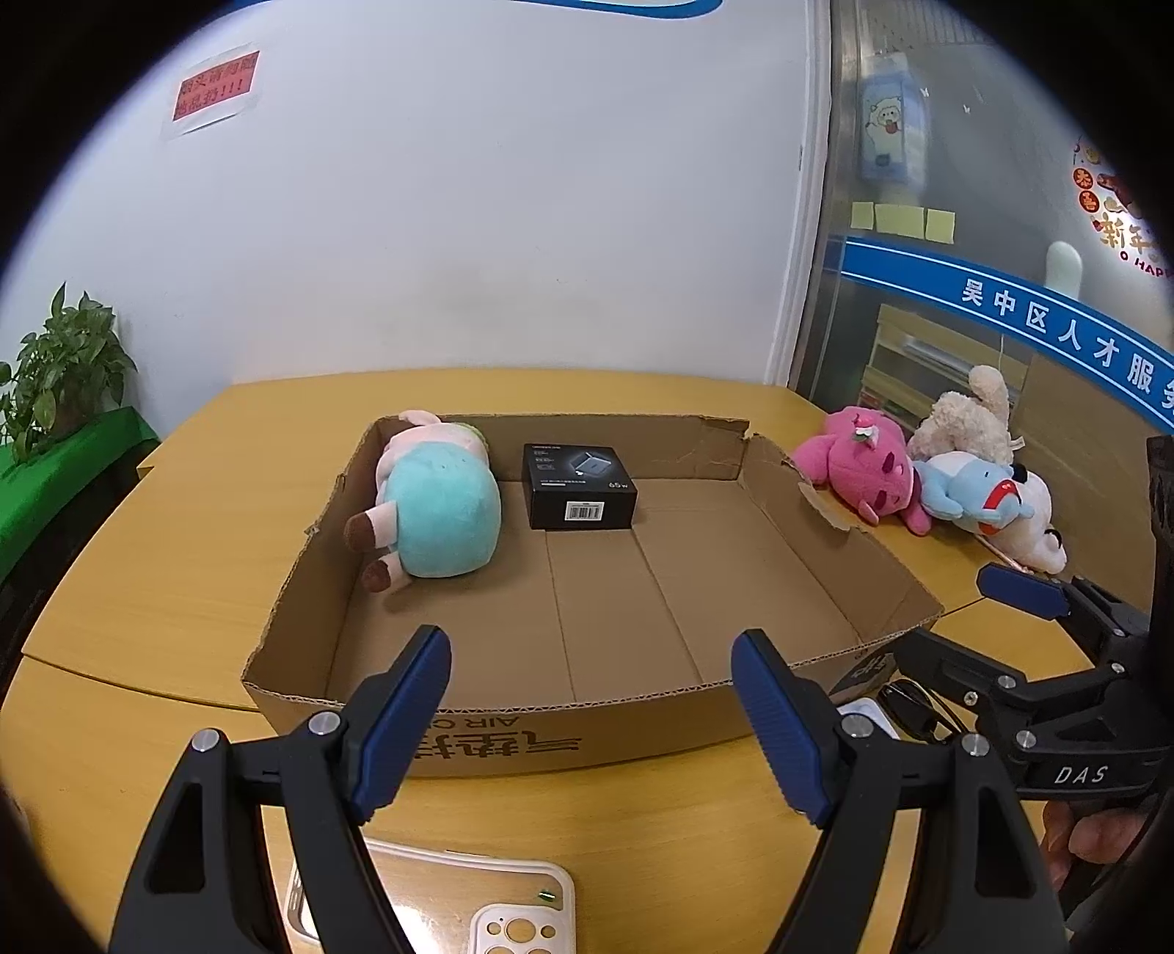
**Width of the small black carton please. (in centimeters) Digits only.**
10.4

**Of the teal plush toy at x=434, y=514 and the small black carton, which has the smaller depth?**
teal plush toy

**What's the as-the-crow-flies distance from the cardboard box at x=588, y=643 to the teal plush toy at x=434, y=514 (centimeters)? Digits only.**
14.2

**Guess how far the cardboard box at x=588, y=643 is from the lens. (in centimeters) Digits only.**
31.5

